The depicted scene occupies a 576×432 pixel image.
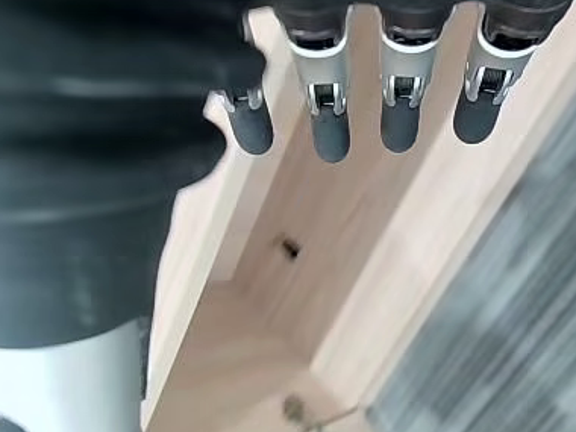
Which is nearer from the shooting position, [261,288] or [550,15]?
[550,15]

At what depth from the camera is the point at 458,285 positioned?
2.170 ft

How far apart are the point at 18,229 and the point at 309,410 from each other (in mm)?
672

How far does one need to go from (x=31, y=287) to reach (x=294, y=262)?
0.708 metres

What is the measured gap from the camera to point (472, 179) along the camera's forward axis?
1.954ft

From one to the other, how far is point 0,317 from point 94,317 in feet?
0.036

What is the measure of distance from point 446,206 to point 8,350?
60.3 cm

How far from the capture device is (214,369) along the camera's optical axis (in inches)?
24.59

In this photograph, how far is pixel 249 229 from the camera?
82.6 centimetres

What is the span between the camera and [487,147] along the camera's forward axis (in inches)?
23.09

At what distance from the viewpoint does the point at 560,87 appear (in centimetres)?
54.9

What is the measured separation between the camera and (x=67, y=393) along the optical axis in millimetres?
71

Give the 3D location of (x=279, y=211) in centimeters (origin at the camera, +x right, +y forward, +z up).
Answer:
(-1.3, 78.6, 0.7)

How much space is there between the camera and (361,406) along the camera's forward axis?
2.391 feet

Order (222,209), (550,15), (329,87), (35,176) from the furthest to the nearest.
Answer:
(222,209), (329,87), (550,15), (35,176)

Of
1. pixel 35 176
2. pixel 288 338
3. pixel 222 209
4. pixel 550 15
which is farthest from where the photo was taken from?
pixel 288 338

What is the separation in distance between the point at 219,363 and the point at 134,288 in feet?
1.973

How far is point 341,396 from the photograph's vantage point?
27.99 inches

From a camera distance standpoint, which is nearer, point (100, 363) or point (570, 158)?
point (100, 363)

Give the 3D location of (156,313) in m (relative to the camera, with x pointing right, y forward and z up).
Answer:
(-0.104, 0.381, -0.077)

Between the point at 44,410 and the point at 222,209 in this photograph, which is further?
the point at 222,209

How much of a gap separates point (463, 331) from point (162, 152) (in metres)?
0.669

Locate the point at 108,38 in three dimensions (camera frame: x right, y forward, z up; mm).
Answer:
(-18, 51, 18)
